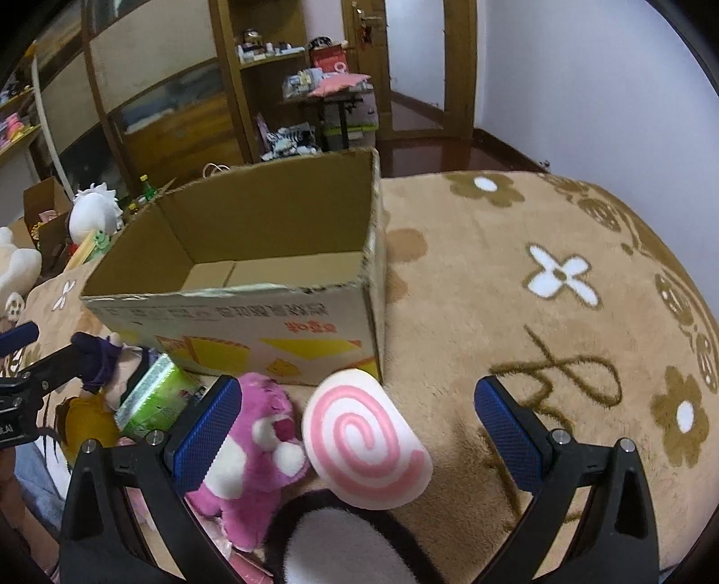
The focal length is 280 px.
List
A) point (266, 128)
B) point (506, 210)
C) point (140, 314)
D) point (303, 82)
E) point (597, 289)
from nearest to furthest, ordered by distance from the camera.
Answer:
point (140, 314)
point (597, 289)
point (506, 210)
point (303, 82)
point (266, 128)

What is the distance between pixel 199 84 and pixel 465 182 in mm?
1291

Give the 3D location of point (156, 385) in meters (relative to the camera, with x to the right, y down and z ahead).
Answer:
(-0.144, 0.062, 0.151)

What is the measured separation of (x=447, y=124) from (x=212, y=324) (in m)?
2.136

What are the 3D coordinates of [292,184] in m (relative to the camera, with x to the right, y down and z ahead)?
(-0.056, -0.096, 0.217)

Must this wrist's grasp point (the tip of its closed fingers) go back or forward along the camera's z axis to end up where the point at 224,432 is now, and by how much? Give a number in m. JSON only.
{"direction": "back", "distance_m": 0.044}

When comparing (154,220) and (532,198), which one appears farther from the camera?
(532,198)

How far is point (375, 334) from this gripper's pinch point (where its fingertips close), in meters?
0.021

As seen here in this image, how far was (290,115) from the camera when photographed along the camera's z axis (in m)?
1.167

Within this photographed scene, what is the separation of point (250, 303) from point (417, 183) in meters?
0.320

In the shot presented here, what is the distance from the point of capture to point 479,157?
5.085 feet

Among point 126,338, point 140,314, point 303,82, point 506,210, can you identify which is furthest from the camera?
point 303,82

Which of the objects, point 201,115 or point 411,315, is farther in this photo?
point 201,115

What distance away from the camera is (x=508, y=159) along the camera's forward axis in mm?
1501

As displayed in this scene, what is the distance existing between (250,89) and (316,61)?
1.541ft

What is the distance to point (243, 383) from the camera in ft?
0.469

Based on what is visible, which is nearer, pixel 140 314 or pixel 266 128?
pixel 140 314

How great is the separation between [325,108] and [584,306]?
1.467 m

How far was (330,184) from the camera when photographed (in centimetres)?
21.5

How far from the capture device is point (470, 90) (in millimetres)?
1450

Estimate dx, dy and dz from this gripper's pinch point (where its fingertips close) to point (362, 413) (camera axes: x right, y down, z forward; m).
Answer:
(0.001, 0.021, 0.001)

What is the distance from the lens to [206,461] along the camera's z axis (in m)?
0.068

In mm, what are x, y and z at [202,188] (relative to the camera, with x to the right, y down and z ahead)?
(-148, -105, 219)

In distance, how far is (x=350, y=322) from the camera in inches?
4.84

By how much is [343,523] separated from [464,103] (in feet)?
7.324

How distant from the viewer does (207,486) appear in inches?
4.78

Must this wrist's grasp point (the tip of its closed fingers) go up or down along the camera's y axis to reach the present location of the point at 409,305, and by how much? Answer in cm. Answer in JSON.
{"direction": "up", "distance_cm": 3.0}
